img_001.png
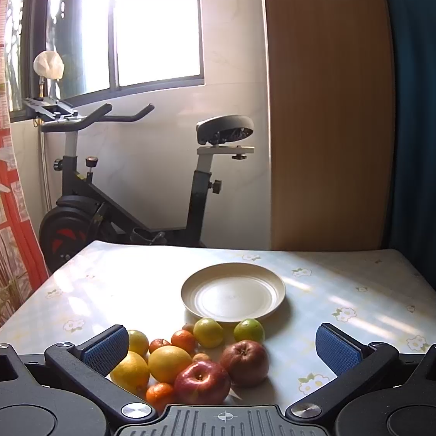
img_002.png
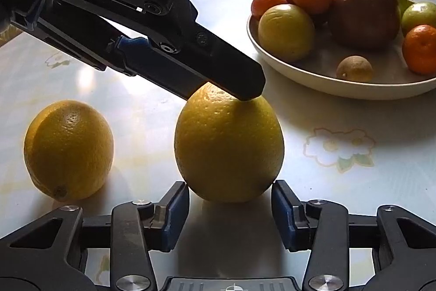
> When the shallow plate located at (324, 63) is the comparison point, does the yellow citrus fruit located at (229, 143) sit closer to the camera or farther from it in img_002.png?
Closer
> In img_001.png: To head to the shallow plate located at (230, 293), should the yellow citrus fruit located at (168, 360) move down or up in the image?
Up
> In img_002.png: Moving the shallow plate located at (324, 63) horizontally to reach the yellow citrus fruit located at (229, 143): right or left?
Left
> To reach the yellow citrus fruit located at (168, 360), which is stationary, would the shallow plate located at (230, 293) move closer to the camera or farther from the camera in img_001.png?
Closer
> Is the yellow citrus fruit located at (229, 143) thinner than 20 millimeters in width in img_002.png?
No
